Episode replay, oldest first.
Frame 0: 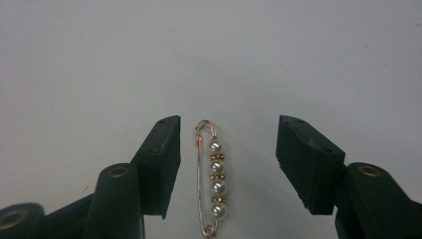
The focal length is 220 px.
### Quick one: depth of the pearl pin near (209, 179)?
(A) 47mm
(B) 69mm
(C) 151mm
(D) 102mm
C

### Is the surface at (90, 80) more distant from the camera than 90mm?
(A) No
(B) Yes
B

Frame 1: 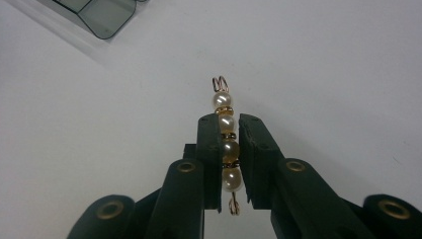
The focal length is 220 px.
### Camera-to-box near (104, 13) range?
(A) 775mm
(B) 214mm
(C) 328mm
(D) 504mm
B

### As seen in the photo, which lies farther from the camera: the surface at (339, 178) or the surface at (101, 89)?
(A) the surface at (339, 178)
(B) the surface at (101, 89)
B

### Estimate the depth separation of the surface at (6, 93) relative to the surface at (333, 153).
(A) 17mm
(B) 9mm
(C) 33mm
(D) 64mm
D

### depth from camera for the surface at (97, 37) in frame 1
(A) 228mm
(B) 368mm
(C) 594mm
A

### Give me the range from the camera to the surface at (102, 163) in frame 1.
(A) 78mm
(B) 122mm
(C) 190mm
C

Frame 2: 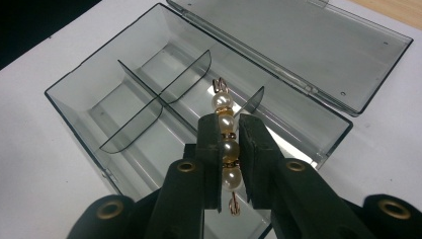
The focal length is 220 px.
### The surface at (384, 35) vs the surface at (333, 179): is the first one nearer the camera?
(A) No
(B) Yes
A

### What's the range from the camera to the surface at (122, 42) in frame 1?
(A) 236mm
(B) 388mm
A

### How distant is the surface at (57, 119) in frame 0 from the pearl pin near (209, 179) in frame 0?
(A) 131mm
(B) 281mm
A

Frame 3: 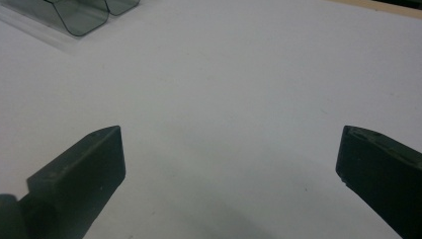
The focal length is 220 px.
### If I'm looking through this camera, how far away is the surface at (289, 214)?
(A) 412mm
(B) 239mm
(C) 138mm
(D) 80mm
C

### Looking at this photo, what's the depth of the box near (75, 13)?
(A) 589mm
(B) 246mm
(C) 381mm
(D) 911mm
B

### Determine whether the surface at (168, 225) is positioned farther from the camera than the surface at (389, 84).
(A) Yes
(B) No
B

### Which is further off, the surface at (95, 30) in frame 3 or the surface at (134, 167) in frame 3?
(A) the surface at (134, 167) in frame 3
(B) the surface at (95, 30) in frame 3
B

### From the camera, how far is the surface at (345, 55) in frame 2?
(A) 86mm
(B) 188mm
B

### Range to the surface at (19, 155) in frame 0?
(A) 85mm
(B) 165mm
B

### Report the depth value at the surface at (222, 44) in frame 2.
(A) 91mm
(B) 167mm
B

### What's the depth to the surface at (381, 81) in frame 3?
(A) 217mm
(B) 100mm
A

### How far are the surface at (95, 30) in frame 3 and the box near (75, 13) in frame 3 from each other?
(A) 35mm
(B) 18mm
A

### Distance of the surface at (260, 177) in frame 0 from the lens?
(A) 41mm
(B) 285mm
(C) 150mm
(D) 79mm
C

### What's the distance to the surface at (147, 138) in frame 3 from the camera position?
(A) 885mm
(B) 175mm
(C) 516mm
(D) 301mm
B

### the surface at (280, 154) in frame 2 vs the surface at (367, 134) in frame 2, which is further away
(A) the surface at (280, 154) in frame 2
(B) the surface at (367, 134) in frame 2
B

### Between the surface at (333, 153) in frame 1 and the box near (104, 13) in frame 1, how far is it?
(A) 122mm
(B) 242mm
B

